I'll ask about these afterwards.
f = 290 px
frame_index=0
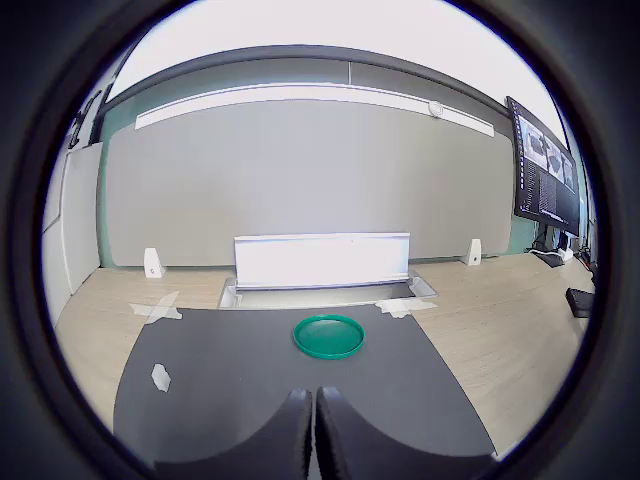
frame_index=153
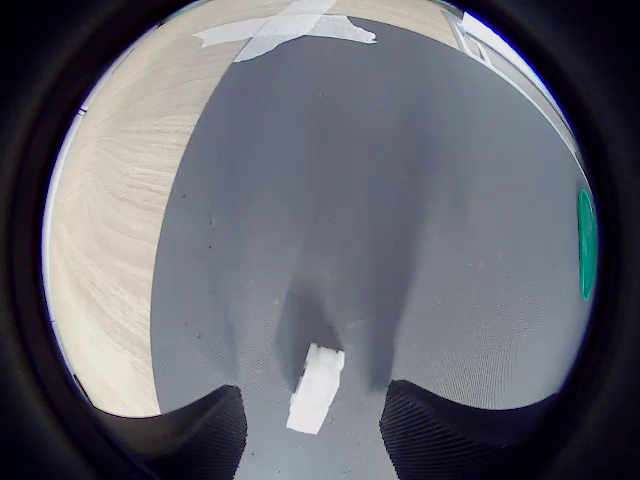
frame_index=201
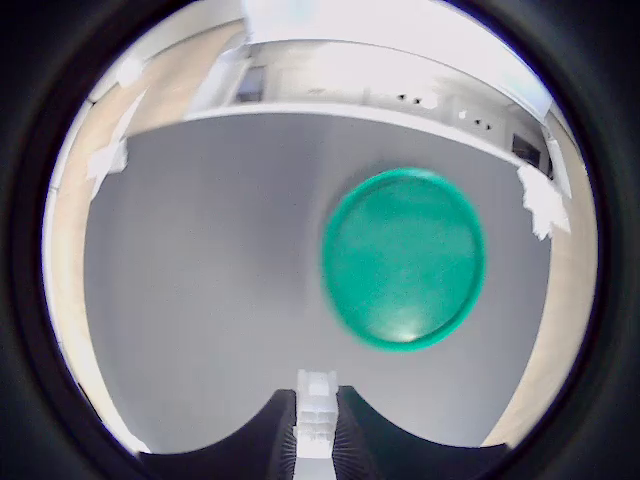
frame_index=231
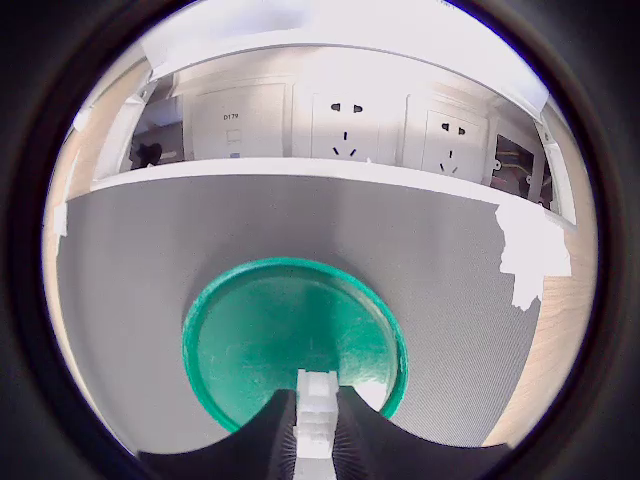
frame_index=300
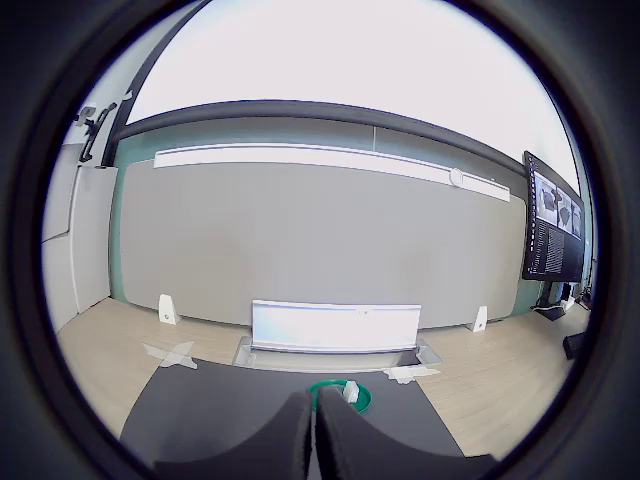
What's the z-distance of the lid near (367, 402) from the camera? 30.9 centimeters
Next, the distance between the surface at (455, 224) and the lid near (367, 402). 37.7 centimeters
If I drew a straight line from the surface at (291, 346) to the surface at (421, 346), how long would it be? 25.0 centimeters
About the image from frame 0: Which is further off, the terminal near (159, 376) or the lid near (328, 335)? the lid
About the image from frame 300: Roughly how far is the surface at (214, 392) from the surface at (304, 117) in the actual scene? 46.6 centimeters
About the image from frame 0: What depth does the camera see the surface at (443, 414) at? 19.4 centimeters
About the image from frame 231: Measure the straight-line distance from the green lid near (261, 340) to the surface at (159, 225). 6.2 centimeters
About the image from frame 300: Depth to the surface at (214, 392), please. 29.4 centimeters
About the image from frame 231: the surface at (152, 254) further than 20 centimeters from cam no
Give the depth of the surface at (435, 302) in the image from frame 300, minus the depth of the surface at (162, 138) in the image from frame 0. 13.6 centimeters
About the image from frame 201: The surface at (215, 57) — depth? 15.1 centimeters
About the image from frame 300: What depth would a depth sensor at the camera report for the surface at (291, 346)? 48.6 centimeters
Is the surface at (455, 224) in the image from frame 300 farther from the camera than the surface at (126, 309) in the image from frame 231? yes
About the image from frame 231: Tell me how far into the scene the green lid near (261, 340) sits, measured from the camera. 9.1 centimeters
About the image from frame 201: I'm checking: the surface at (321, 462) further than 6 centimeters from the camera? yes
